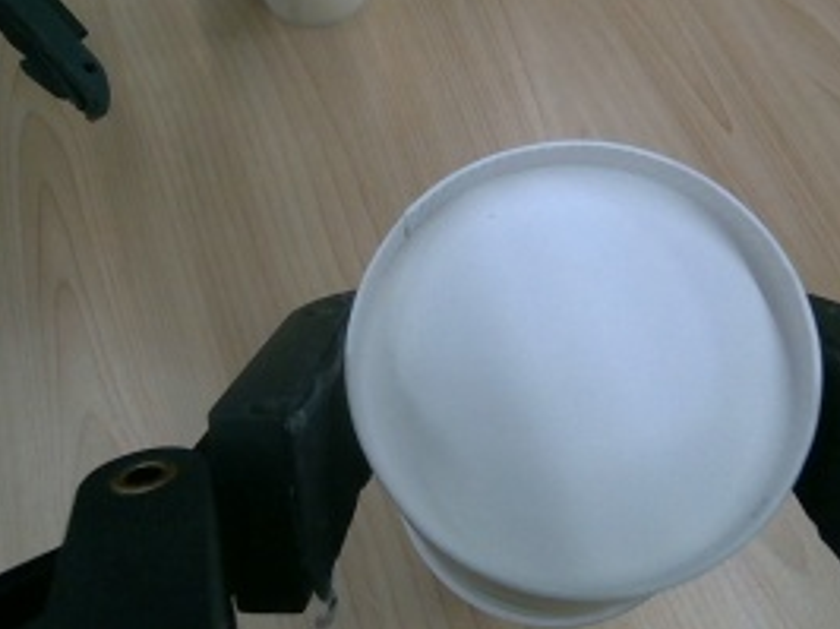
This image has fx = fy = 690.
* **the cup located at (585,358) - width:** 55 millimeters
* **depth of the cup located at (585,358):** 81 millimeters
